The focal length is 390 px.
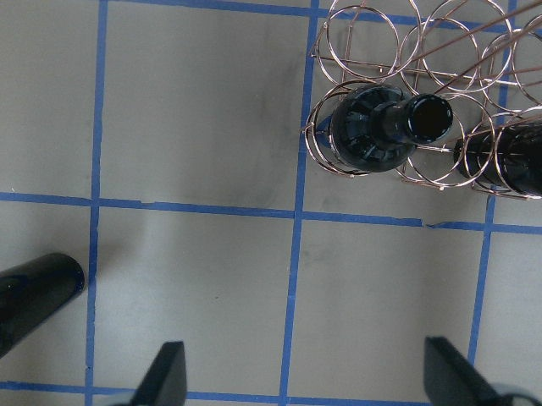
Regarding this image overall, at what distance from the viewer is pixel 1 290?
34.1 centimetres

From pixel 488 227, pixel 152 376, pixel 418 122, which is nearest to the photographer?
pixel 152 376

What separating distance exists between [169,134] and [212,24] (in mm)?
136

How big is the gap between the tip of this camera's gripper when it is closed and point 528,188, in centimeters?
28.9

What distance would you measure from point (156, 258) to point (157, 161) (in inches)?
4.62

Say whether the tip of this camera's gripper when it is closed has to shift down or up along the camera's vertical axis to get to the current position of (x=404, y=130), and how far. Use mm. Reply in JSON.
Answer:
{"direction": "up", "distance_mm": 100}

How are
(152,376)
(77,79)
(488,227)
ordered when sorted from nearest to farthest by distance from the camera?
(152,376) < (77,79) < (488,227)

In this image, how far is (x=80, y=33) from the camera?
449 mm

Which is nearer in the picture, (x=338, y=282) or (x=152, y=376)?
(x=152, y=376)

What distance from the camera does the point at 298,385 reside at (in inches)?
19.60

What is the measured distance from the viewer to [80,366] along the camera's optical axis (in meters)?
0.487

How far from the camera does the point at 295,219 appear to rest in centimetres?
47.8

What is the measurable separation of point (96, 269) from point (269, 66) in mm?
321

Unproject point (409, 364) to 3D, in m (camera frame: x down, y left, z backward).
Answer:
(0.211, -0.171, -0.499)

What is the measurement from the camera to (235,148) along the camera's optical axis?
46.7cm

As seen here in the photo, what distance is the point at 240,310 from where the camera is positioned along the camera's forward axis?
0.487 metres

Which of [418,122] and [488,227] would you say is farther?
[488,227]

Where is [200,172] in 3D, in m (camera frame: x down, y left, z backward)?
(-0.033, 0.091, -0.469)

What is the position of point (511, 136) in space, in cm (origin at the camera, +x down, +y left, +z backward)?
(-5.9, -21.9, -36.2)

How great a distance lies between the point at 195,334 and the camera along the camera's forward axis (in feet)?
1.600

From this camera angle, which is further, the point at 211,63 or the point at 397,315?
the point at 397,315

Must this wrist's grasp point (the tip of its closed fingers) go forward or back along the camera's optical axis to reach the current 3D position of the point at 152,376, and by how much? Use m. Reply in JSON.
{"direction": "back", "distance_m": 0.042}

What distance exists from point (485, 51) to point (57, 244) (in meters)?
0.562

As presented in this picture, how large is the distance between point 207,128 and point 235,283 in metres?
0.192

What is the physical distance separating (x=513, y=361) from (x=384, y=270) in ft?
0.697

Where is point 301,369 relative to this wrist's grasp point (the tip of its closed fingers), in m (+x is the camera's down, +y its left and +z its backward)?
(0.154, -0.021, -0.336)

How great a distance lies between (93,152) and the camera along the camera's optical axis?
0.463m
